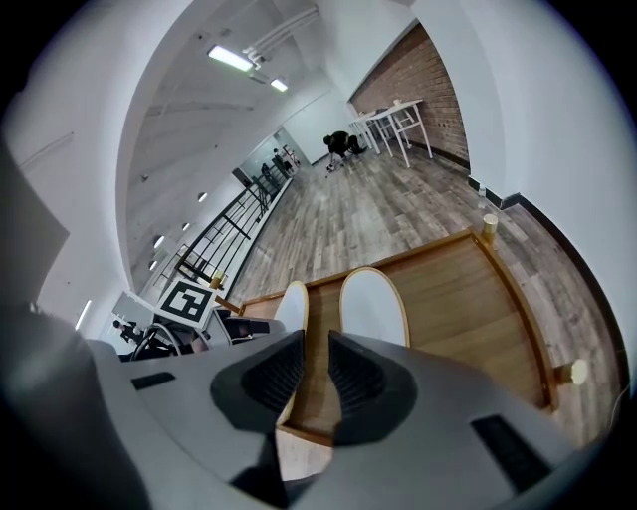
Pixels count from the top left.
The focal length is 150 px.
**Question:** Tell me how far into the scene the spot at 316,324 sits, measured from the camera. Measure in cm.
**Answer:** 28.3 centimeters.

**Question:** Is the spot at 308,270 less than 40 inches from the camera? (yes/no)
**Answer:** No.

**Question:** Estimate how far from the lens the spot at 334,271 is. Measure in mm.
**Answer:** 1298 millimeters.

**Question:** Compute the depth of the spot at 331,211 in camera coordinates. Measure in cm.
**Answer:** 202.8 centimeters.

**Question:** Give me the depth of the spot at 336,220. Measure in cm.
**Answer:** 180.6 centimeters.

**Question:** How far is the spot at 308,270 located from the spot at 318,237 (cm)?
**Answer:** 48.0 centimeters.

